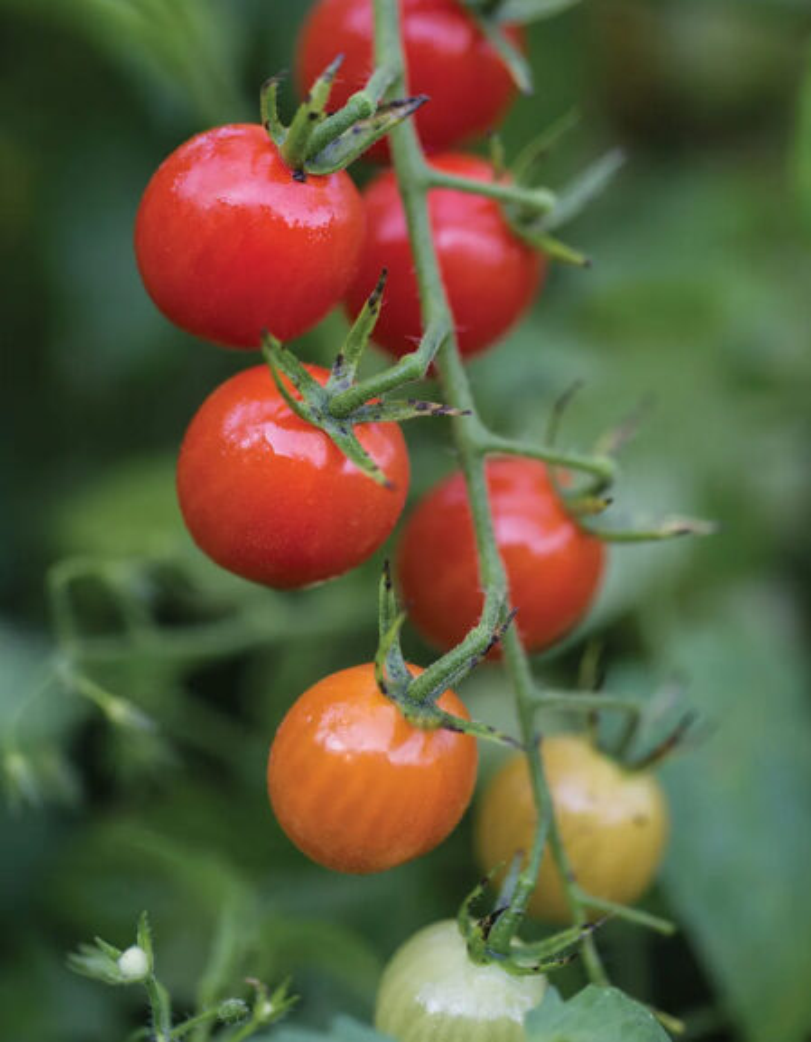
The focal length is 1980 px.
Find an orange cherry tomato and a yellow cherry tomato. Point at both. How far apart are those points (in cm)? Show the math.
Orange cherry tomato: pixel (367, 775), depth: about 22.2 cm
Yellow cherry tomato: pixel (586, 824), depth: about 26.3 cm
Difference across the image: about 3.1 cm
Depth difference = 26.3 - 22.2 = 4.1 cm
Distance = sqrt(difference across the image^2 + depth difference^2) = sqrt(3.1^2 + 4.1^2) = 5.1 cm
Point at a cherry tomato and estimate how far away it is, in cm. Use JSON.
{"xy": [244, 239], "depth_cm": 23.1}
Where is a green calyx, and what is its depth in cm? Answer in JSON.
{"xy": [351, 390], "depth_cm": 22.5}
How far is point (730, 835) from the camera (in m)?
0.339
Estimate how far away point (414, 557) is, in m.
0.271
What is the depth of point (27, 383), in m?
0.386
